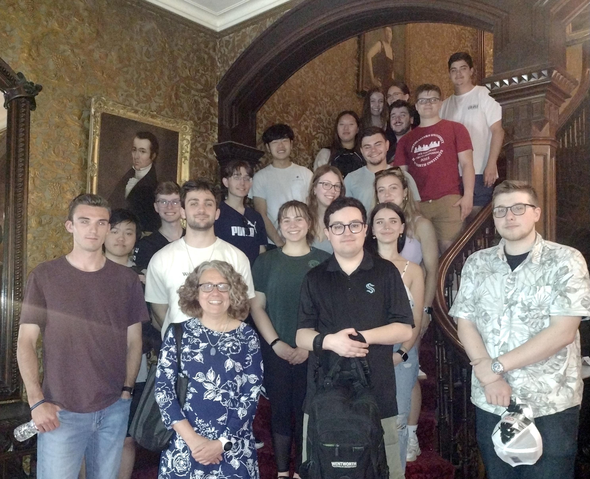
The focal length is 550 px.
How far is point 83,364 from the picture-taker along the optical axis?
7.79ft

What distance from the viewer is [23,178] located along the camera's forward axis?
11.2ft

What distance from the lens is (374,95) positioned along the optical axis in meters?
4.93

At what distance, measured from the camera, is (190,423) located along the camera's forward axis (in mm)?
2184

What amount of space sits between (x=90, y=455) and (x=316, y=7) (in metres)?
3.43

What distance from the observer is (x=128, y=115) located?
161 inches

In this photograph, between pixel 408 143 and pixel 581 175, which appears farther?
pixel 581 175

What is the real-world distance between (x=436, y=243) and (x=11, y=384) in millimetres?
2670

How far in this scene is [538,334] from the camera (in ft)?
6.81

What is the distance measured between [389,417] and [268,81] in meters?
3.34

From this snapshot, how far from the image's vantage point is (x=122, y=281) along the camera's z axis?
257 cm

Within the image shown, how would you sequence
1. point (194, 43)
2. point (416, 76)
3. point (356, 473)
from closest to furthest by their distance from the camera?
point (356, 473), point (194, 43), point (416, 76)

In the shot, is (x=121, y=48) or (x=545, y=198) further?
(x=121, y=48)

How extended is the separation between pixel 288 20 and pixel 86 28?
60.3 inches

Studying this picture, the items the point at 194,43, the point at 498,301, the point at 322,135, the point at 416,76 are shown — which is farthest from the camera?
the point at 416,76

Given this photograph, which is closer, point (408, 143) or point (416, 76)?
point (408, 143)

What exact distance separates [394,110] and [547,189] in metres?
1.70

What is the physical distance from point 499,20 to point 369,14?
102 centimetres

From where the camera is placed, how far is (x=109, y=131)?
3.98 meters

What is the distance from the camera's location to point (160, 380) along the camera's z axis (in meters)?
2.21

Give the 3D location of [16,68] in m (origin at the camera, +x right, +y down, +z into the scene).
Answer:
(-1.79, -1.10, 3.53)

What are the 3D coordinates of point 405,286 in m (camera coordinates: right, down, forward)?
(0.46, 0.20, 2.28)

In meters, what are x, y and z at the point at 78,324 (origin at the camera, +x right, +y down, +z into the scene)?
(-0.95, 0.37, 2.40)
